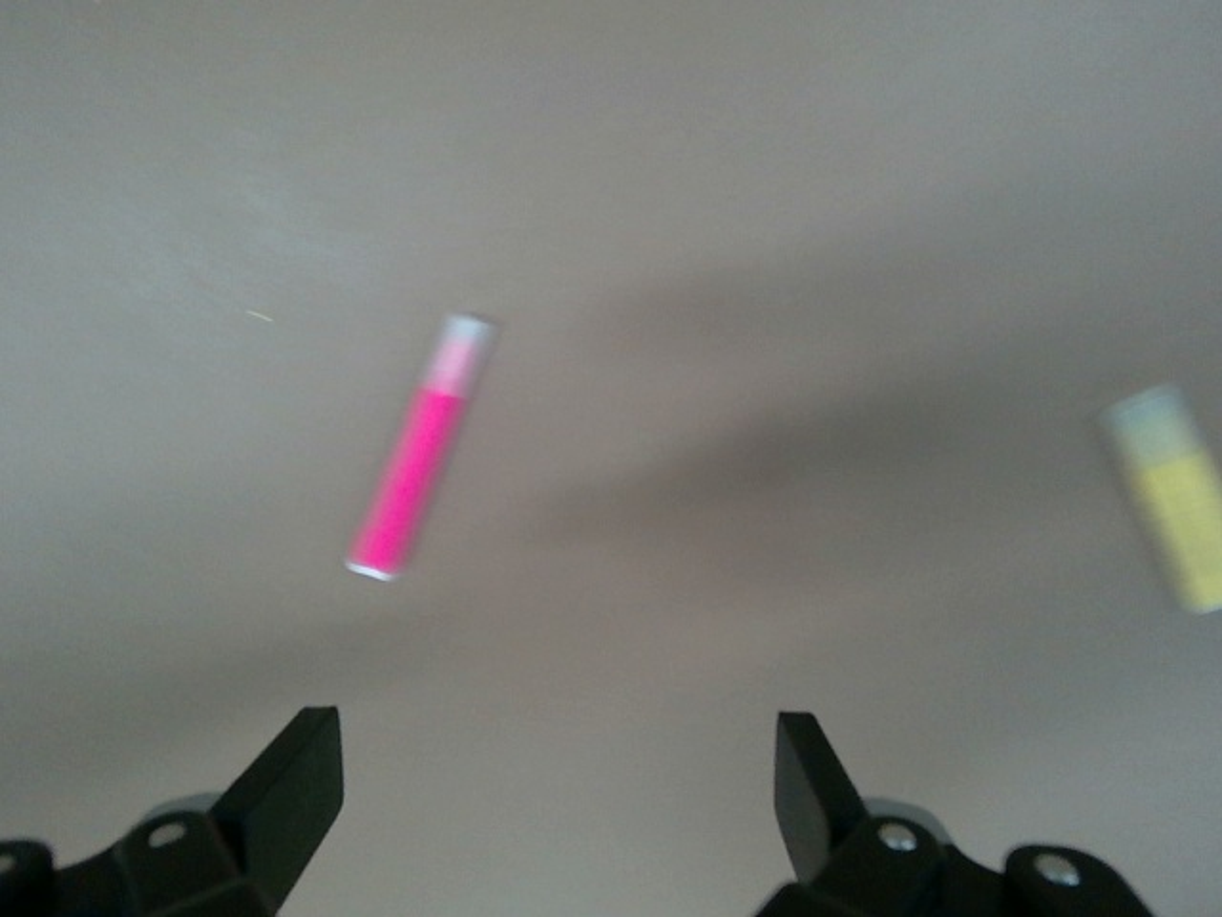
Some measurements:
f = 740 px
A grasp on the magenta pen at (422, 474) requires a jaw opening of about 2.4 centimetres.
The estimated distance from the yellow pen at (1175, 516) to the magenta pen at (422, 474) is 37.4 centimetres.
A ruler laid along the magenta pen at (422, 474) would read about 13.5 centimetres.
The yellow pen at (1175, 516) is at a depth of 37.0 centimetres.
